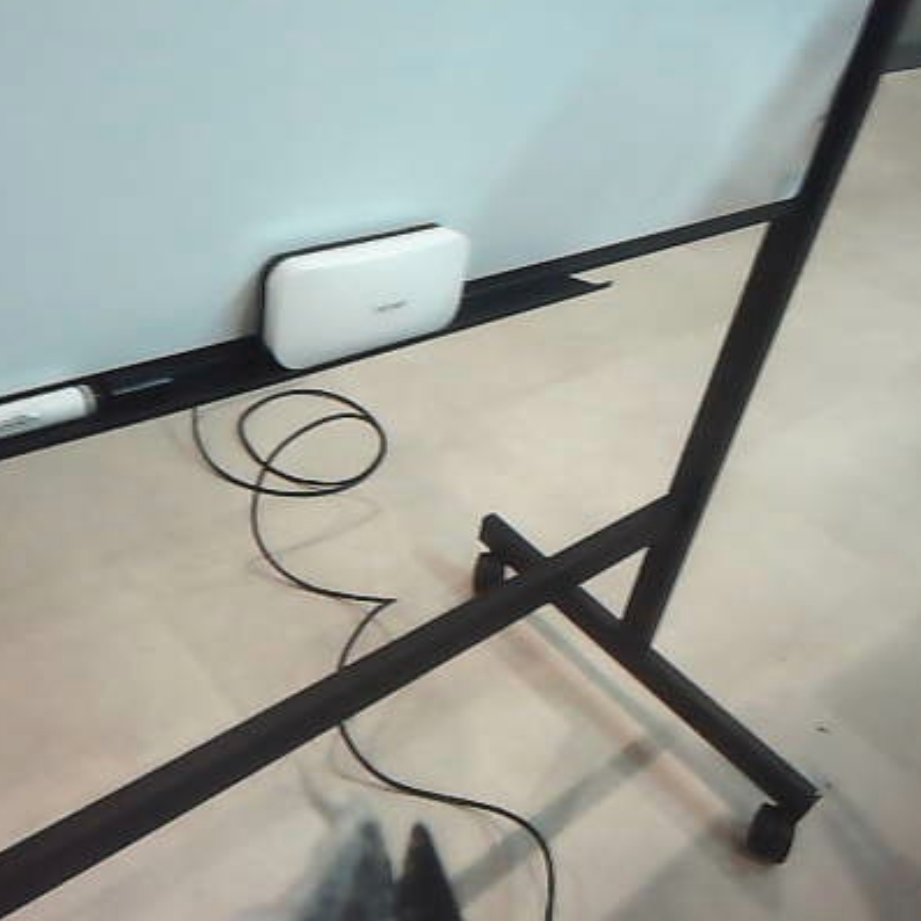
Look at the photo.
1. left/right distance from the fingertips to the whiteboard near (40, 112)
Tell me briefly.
17.4 centimetres to the left, approximately.
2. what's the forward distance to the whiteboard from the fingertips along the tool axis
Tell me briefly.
36.7 centimetres more.
